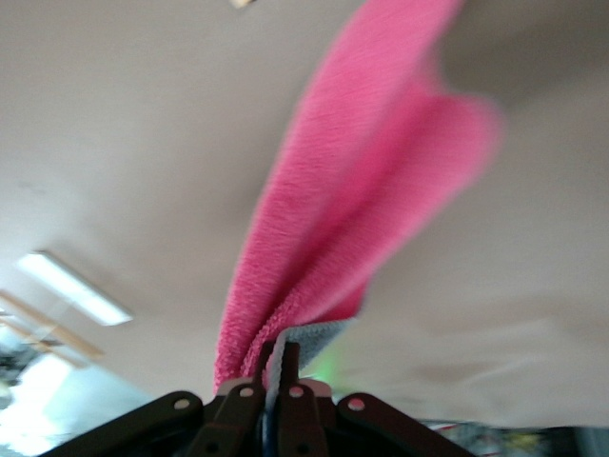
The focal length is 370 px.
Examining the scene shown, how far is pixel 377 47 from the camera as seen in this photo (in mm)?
194

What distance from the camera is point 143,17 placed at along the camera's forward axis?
0.35 m

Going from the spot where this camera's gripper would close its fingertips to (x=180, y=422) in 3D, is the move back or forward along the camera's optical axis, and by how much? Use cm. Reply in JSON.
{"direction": "back", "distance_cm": 6.0}

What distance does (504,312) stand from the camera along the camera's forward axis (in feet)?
1.67

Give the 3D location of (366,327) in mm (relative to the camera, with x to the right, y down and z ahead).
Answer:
(100, 163, 613)

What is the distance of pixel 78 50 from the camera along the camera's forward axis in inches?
15.59

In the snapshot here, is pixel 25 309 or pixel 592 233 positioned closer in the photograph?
pixel 592 233

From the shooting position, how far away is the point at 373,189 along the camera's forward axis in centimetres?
21.2

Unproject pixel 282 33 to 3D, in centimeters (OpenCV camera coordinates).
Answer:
(-2.3, -17.9, 33.4)

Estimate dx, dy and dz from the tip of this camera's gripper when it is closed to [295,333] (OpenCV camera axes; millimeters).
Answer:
(6, -13, 3)

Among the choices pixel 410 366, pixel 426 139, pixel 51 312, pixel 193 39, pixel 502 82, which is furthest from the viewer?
pixel 51 312

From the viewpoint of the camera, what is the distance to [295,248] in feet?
0.68

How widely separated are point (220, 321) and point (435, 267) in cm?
43.3

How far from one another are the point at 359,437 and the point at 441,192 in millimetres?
164

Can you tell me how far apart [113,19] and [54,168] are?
0.27 m

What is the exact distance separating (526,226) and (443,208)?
3.63 inches

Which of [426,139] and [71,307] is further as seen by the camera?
[71,307]

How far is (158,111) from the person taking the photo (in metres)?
0.42

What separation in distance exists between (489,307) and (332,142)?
424 mm

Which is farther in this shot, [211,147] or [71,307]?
[71,307]

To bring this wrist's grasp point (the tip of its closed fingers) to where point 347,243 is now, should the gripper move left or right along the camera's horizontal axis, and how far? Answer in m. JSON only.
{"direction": "right", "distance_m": 0.035}

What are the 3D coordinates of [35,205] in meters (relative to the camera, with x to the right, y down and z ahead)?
(-0.451, -0.041, 0.607)

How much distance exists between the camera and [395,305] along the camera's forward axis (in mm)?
556

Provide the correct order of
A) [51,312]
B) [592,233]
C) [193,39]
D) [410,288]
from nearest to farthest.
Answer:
[193,39]
[592,233]
[410,288]
[51,312]

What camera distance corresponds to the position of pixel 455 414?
75.0 centimetres

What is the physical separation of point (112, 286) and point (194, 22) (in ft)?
1.87

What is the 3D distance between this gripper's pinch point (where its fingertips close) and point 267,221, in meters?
0.08
